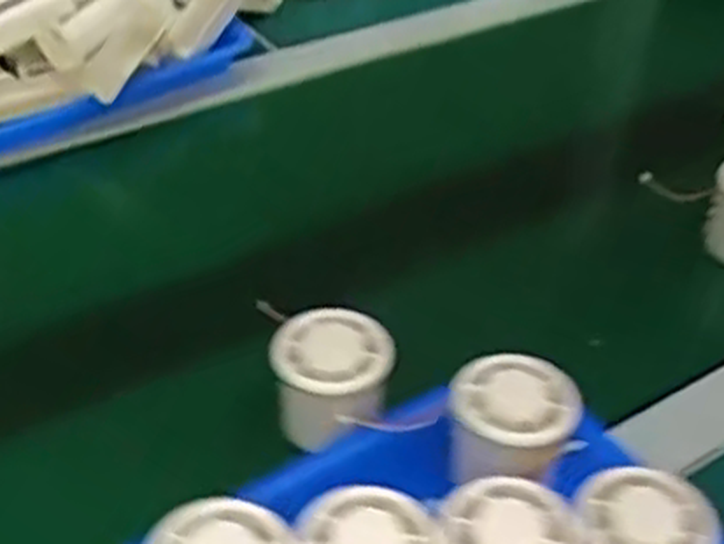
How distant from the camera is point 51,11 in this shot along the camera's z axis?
2.414 ft

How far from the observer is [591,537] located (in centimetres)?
42.2

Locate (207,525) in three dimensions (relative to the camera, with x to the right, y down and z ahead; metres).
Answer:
(-0.063, 0.104, 0.416)

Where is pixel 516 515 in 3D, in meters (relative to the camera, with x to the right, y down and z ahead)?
(0.066, 0.103, 0.428)

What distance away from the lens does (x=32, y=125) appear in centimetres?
72.2

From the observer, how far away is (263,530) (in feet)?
1.365

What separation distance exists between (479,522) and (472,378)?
87 millimetres

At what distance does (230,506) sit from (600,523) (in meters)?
0.156

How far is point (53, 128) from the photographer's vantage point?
0.730 meters

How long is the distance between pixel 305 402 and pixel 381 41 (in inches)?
20.99

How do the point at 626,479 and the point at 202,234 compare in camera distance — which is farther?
the point at 202,234

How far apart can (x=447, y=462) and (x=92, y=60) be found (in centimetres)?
38.4

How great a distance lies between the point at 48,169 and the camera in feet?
2.846

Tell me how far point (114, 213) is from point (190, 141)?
0.100 meters

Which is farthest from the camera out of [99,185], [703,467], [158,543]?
[99,185]

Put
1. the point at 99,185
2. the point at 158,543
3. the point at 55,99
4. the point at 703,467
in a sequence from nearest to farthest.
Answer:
the point at 158,543
the point at 703,467
the point at 55,99
the point at 99,185

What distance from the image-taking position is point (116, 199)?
2.963 ft

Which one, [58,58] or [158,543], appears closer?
[158,543]

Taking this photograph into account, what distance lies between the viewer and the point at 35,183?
873 millimetres

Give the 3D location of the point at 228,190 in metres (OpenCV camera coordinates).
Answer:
(-0.119, -0.073, 0.909)

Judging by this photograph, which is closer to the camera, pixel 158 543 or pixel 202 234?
pixel 158 543

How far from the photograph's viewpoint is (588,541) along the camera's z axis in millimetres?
421

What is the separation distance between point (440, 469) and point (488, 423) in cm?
7.1
